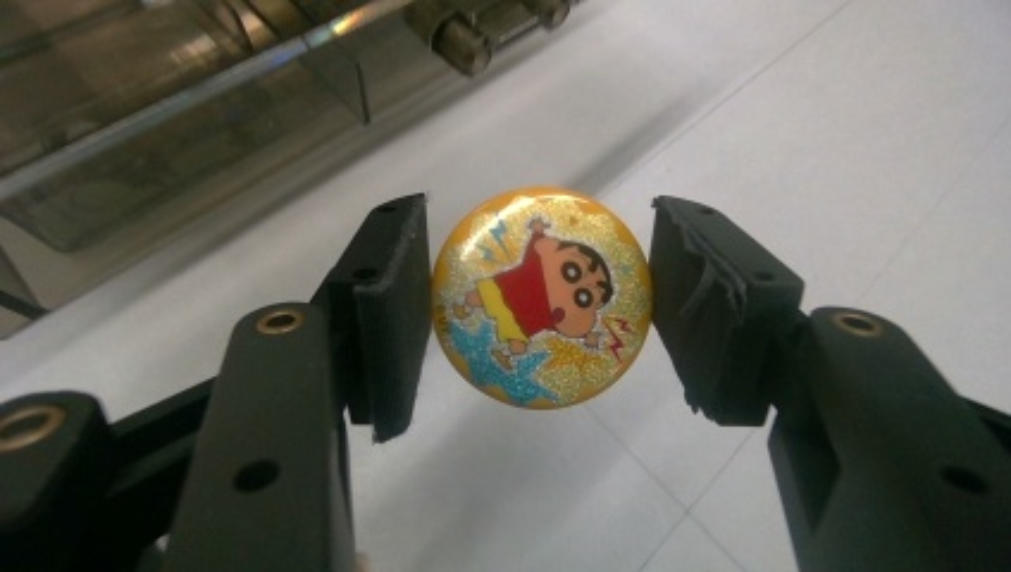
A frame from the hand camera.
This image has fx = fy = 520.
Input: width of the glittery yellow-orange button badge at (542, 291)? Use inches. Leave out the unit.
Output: 1.5
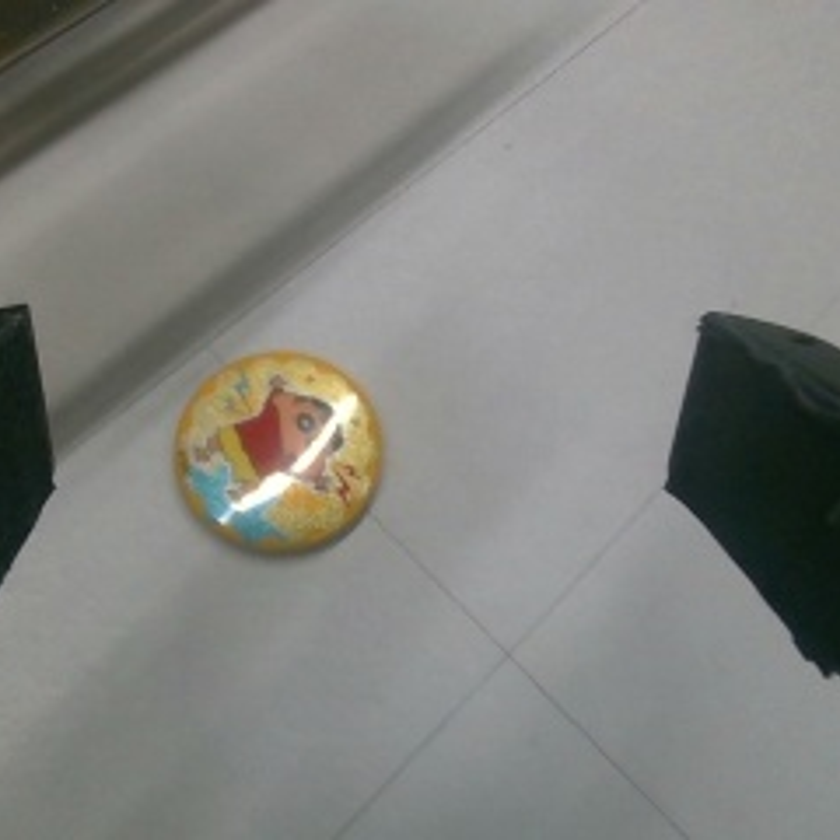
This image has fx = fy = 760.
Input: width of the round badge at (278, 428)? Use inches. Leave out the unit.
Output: 1.7
